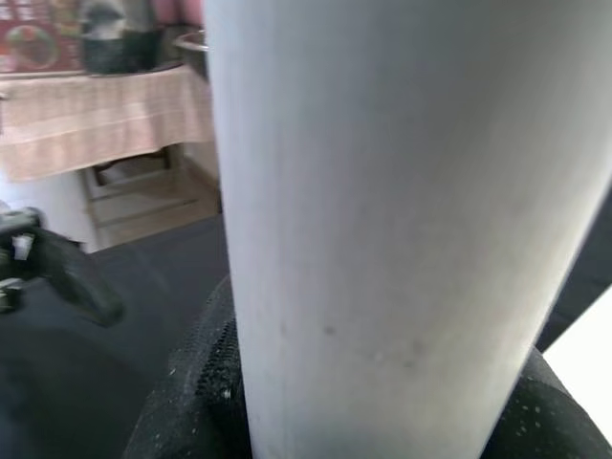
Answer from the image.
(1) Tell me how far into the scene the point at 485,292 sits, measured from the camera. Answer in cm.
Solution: 4.9 centimetres
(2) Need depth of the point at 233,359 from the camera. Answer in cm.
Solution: 6.3 centimetres
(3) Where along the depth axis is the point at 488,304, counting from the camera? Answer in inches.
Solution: 2.0 inches
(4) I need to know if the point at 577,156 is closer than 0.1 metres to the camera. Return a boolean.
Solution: True
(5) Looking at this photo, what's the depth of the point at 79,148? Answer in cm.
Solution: 94.4 centimetres
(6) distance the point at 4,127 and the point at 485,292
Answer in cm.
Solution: 106.0 centimetres
